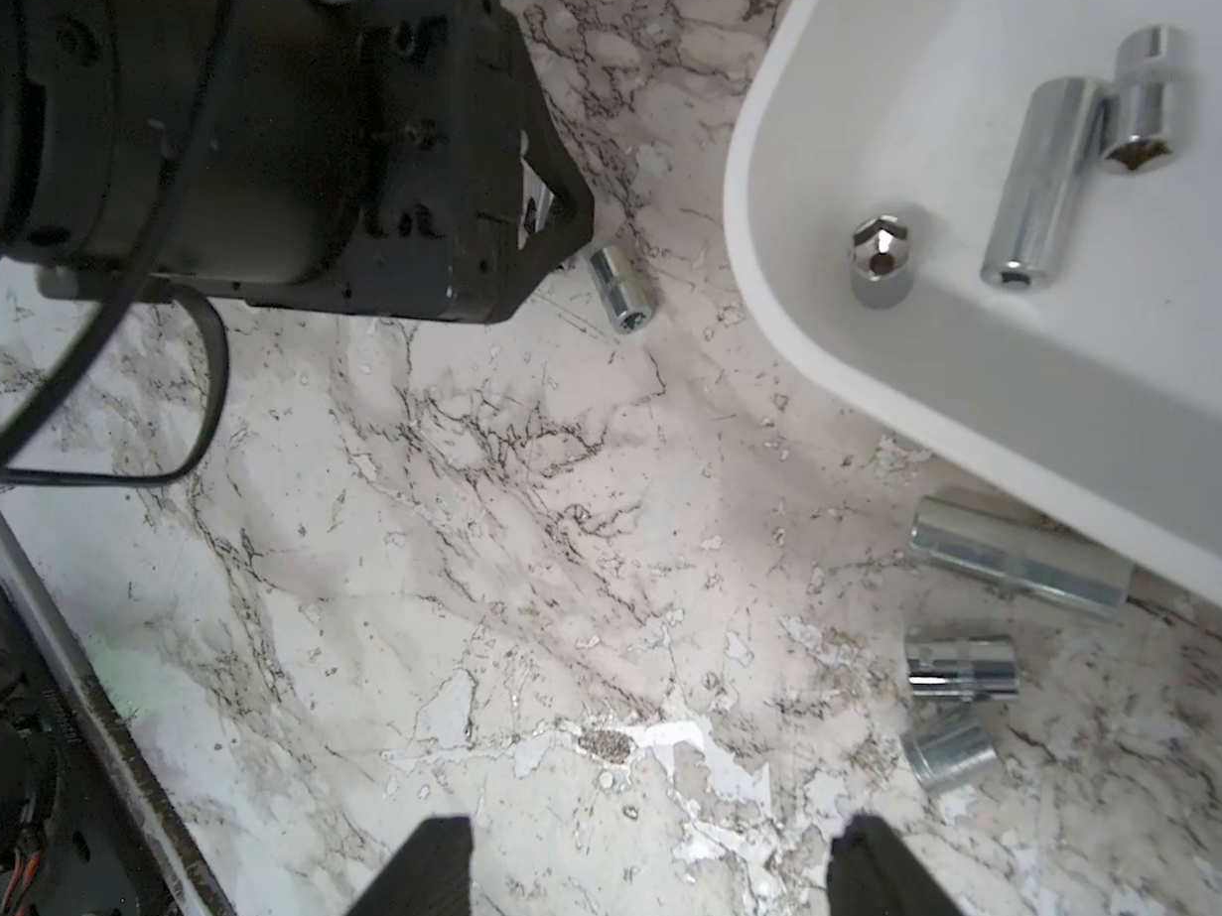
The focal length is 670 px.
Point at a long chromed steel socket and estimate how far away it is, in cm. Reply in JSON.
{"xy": [1054, 153], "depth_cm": 16.8}
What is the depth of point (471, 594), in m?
0.237
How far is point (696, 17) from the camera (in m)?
0.229
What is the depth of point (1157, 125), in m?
0.161
